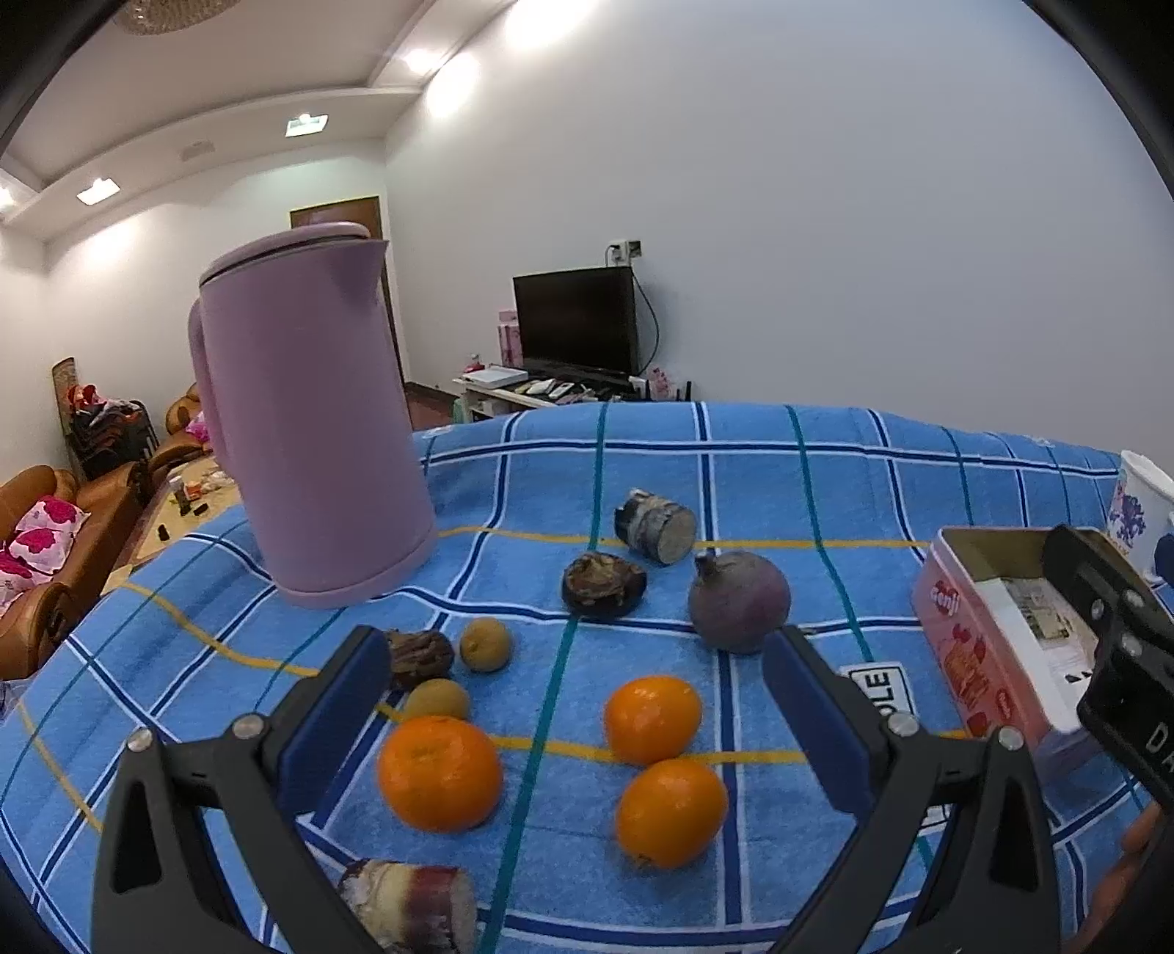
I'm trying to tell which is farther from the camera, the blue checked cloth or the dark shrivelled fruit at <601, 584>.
The blue checked cloth
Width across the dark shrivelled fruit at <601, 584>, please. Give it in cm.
4.2 cm
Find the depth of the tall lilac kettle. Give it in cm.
21.3 cm
